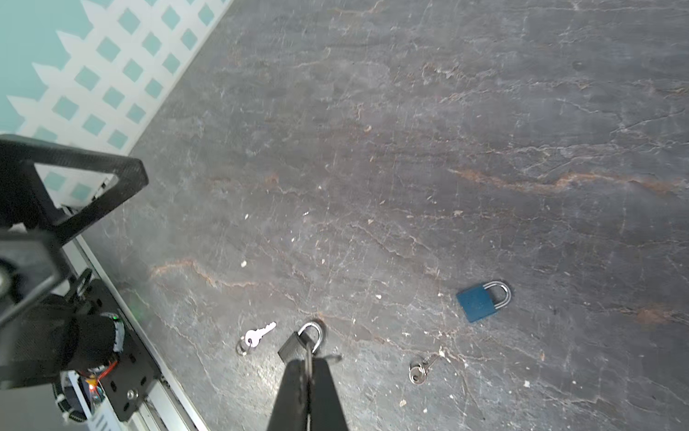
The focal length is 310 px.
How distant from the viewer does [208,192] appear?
1.432ft

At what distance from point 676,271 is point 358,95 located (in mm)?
331

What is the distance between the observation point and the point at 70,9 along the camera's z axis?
43.1cm

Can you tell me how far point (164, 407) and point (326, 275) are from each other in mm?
249

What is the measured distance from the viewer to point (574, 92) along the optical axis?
13.14 inches

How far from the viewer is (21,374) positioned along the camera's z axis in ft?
0.884

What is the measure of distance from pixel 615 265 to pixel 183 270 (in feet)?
1.512

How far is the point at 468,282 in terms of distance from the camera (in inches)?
12.15

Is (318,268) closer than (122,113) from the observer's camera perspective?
Yes

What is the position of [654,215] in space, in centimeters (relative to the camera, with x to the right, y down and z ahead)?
(25.1, 0.0, 28.7)

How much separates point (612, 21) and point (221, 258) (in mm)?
497

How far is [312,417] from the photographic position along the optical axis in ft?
0.230

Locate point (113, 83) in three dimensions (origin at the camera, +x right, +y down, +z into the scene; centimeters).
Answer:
(-42.8, -22.9, 52.1)

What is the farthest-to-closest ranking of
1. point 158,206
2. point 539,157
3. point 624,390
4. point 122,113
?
point 122,113 → point 158,206 → point 539,157 → point 624,390

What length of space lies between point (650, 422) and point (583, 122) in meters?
0.231

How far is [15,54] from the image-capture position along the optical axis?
1.316ft

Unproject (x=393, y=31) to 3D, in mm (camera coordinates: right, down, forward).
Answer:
(63, -233, 423)

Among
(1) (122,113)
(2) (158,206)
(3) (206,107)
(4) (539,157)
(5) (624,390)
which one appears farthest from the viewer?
(1) (122,113)

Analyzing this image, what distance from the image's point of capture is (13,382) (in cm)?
26.8

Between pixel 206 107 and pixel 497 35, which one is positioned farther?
pixel 206 107

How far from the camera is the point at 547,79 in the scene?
344mm

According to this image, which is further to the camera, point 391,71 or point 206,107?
point 206,107

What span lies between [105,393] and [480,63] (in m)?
0.596
